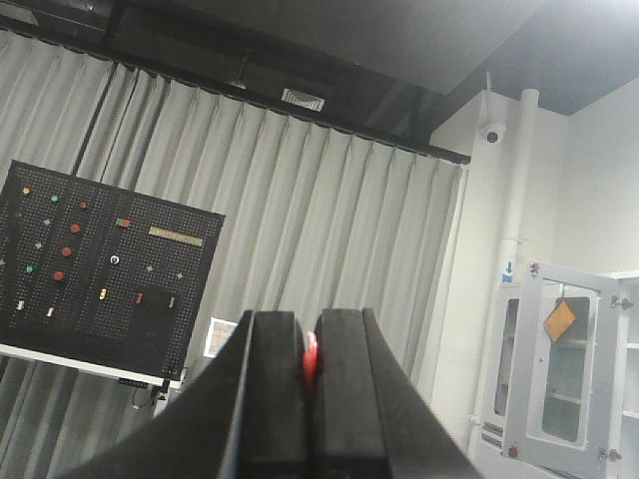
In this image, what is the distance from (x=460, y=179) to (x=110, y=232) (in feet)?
7.38

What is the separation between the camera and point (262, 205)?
121.05 inches

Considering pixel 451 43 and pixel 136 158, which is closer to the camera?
pixel 451 43

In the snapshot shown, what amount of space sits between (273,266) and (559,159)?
2.15 meters

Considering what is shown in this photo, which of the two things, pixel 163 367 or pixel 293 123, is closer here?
pixel 163 367

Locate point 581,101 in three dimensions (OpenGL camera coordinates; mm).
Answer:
(1869, 796, -3411)

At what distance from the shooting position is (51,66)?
3.04m

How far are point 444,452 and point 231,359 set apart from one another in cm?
3.9

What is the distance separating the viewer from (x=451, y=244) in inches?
126.71

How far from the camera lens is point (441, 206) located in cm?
329.3

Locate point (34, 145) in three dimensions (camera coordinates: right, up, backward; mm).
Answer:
(-1607, 424, -2916)

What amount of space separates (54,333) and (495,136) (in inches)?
110.31

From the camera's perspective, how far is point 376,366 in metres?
0.09

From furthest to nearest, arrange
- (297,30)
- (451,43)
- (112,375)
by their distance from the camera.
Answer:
(297,30), (451,43), (112,375)

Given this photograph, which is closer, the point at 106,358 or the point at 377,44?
the point at 106,358

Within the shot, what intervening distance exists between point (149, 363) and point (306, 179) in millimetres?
1510

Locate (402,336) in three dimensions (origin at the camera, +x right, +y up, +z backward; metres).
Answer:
(0.585, -0.742, -3.068)

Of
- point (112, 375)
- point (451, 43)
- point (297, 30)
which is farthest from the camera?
point (297, 30)

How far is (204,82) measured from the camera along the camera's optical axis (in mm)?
3168

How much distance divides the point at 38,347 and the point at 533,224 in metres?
2.96

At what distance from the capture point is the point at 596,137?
321.2 cm

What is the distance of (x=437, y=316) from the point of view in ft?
10.20

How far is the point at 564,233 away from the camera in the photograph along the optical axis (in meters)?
3.25
